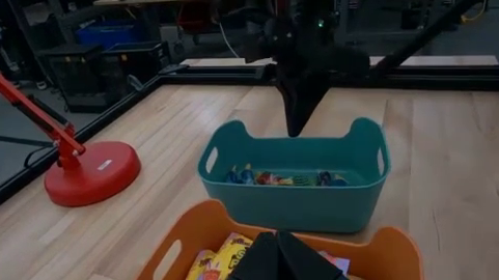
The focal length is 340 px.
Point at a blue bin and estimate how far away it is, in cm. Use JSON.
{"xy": [108, 32], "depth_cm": 305.8}
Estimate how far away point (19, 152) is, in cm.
256.5
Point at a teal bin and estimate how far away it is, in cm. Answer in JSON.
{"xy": [317, 208], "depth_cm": 34.6}
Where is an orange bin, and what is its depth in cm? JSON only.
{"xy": [385, 259], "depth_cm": 27.9}
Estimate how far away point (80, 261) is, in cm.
40.1
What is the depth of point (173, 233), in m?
0.31
